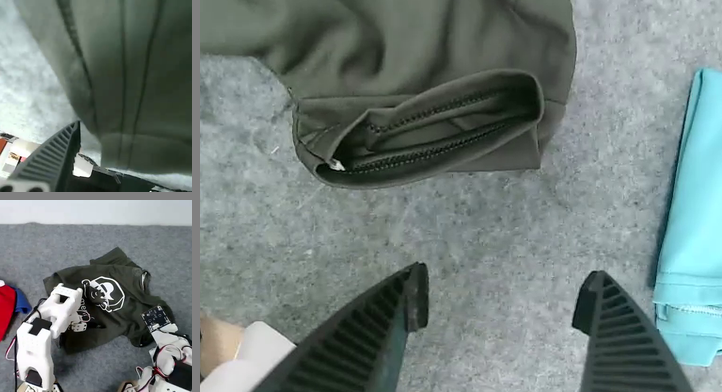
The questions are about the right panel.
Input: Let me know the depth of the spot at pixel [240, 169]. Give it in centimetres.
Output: Its depth is about 19.0 centimetres.
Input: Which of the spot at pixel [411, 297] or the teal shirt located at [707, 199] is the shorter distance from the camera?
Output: The spot at pixel [411, 297] is nearer the lens.
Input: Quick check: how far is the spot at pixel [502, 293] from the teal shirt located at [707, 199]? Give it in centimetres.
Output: That's roughly 13.8 centimetres.
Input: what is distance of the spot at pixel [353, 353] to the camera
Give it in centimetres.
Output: Somewhere near 9.1 centimetres.
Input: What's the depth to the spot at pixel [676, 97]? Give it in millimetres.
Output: 271 millimetres from the camera.
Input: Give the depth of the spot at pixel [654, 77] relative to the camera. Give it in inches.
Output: I'd estimate 10.4 inches.
